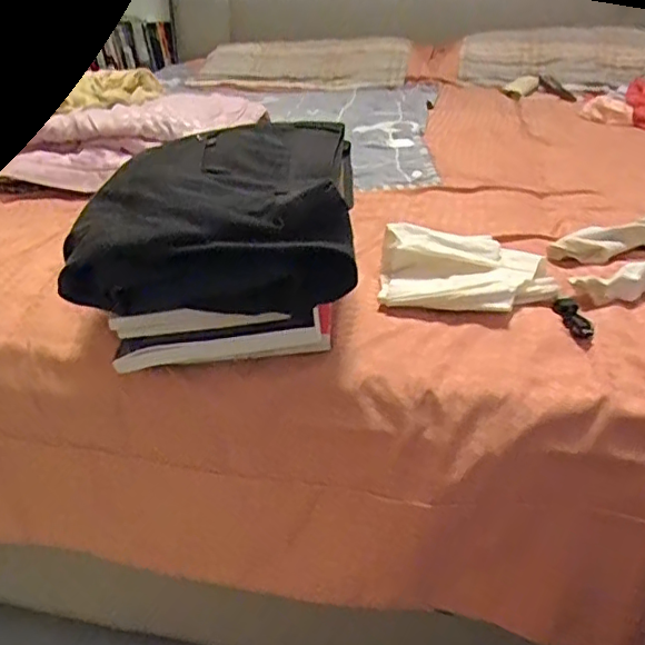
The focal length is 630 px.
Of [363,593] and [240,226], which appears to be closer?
[240,226]

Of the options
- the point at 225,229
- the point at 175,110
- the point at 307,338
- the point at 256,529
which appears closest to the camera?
the point at 225,229

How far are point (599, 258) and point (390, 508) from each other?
360mm

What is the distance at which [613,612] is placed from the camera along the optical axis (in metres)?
0.519

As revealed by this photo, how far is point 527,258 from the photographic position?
1.937 feet

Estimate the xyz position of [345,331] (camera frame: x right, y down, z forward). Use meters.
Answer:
(0.020, 0.008, 0.556)

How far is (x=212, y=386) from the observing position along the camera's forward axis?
1.766ft

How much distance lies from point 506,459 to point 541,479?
31 millimetres

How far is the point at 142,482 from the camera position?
597 millimetres

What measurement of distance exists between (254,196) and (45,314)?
25.4 cm

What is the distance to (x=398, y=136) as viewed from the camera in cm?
125.7

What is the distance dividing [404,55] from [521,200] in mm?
1789

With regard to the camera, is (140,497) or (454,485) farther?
(140,497)

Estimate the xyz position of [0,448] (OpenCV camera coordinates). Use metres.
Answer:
(-0.320, 0.125, 0.626)

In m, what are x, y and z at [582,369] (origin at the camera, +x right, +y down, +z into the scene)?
(0.204, 0.037, 0.494)

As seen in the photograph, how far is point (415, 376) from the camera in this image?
509 millimetres

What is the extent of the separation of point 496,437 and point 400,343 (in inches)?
4.31

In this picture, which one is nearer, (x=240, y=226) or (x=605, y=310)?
(x=240, y=226)

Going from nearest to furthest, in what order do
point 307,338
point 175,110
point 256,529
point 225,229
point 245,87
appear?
1. point 225,229
2. point 307,338
3. point 256,529
4. point 175,110
5. point 245,87

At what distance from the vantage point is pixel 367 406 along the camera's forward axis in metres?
0.512

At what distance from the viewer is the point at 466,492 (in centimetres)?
50.5

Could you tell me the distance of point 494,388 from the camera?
498 millimetres

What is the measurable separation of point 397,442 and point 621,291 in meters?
0.253
